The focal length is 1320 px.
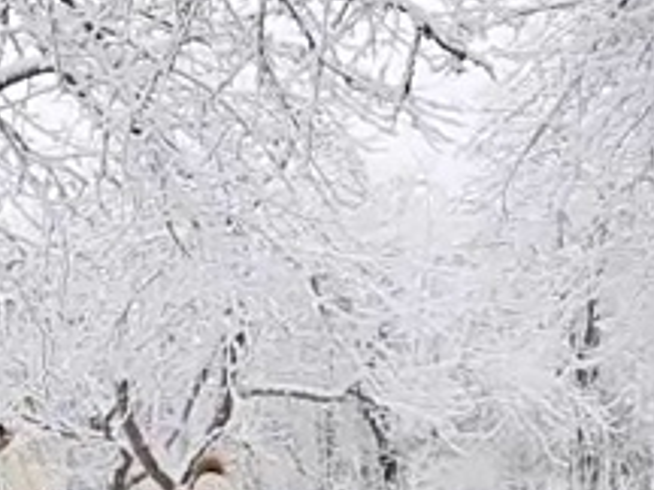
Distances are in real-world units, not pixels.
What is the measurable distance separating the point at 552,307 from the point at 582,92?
1221 cm

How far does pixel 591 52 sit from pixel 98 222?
328cm

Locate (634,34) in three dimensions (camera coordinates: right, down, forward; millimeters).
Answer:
(1364, -929, 6081)

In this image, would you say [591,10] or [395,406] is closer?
[591,10]

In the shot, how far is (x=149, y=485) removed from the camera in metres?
4.14

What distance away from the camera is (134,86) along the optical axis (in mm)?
5903

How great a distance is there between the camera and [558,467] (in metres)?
29.3

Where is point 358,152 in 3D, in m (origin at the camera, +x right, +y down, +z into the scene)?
(0.18, -0.53, 7.80)

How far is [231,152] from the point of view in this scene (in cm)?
678

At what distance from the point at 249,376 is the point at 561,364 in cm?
651

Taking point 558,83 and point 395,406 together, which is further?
point 395,406

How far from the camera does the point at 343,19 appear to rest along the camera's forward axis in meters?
4.88

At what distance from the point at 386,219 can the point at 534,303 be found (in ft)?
12.0

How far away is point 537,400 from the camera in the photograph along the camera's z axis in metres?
19.8

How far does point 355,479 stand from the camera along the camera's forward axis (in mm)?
29929

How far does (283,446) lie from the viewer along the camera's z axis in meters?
27.8

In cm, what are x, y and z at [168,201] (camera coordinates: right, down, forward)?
(-72, -19, 594)

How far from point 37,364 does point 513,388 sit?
1124 centimetres

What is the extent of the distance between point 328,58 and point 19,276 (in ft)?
13.0

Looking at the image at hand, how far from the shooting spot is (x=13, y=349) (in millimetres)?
9837
